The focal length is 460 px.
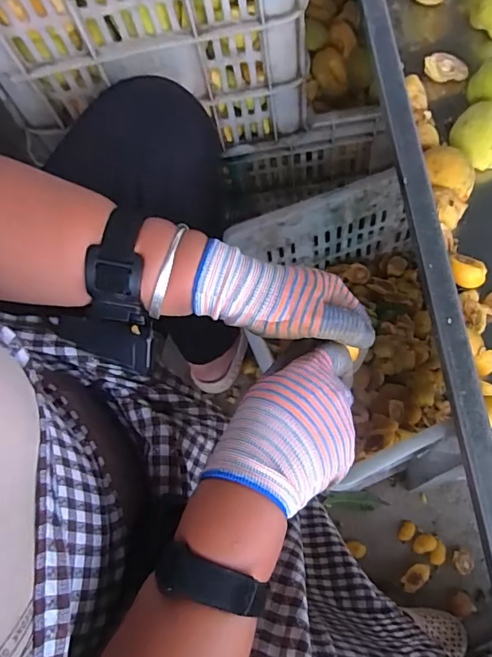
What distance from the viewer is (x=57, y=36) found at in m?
0.535

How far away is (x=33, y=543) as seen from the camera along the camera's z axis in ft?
0.710

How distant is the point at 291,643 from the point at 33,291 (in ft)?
0.986

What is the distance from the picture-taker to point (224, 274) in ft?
1.166

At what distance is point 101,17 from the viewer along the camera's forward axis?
52.8 cm

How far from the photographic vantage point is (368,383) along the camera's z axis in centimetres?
59.1

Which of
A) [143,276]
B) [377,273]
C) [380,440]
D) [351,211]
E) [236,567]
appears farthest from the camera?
[377,273]

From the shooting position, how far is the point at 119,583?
1.033 ft

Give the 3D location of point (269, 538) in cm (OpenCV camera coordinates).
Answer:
(1.4, 12.8, 26.3)

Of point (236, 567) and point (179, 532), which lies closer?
point (236, 567)

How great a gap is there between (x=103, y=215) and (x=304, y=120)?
388 mm

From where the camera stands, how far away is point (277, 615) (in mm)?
287

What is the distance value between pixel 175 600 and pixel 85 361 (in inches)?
8.51

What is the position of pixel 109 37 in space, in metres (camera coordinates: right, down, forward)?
(-0.123, -0.269, 0.546)

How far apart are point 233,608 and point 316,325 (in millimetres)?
199

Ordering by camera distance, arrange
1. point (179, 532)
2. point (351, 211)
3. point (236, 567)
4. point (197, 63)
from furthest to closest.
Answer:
point (351, 211)
point (197, 63)
point (179, 532)
point (236, 567)

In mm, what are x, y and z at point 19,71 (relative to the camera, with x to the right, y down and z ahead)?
(-209, -235, 553)

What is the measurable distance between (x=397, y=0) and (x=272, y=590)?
62.6cm

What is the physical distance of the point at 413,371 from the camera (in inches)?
23.84

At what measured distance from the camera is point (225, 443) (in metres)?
0.299

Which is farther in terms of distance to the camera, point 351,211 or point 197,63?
point 351,211

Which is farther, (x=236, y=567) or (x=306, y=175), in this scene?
(x=306, y=175)

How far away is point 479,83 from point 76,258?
431mm
